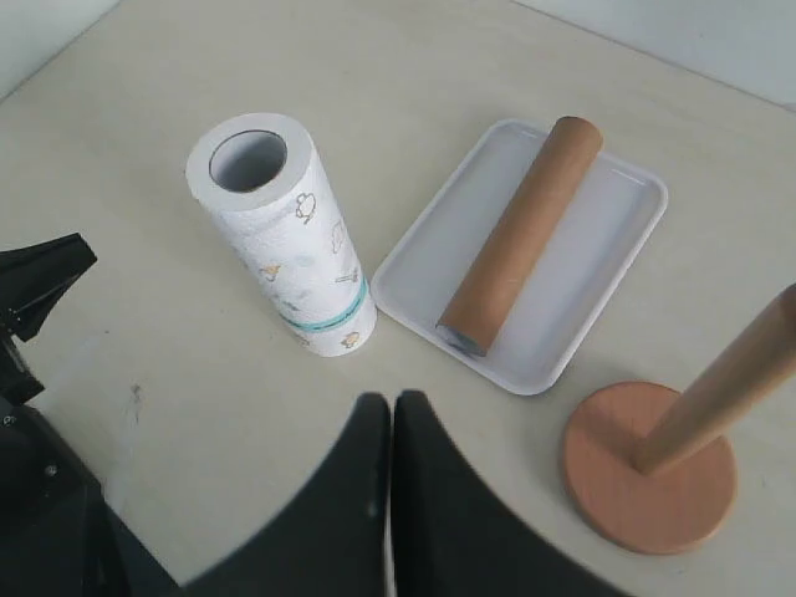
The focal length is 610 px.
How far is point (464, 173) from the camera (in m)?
0.650
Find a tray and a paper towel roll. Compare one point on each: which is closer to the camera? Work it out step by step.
Tray: pixel (610, 220), depth ≈ 59.8 cm
Paper towel roll: pixel (255, 173), depth ≈ 42.1 cm
Compare the depths: 42.1 < 59.8
Closer: paper towel roll
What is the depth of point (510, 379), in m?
0.540
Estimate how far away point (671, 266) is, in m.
0.569
